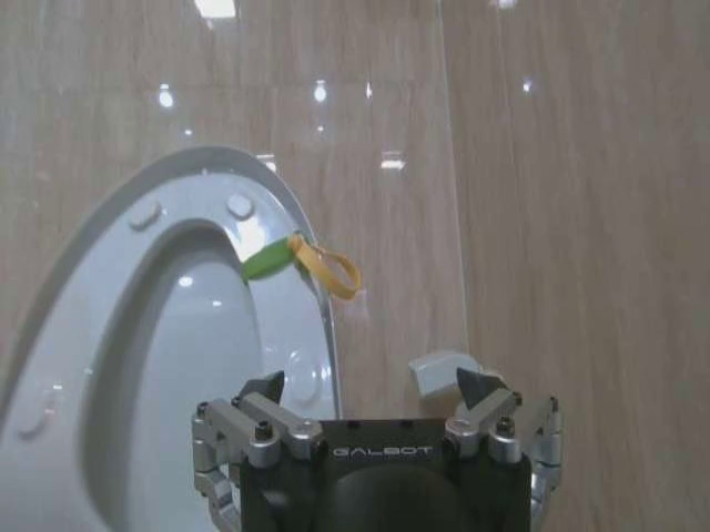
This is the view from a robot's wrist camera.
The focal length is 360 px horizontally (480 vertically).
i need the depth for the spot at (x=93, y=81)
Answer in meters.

Depth: 0.758 meters.

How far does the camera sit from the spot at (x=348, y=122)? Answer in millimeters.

About 785 millimeters.

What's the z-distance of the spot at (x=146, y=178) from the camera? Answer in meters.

Roughly 0.511 meters.

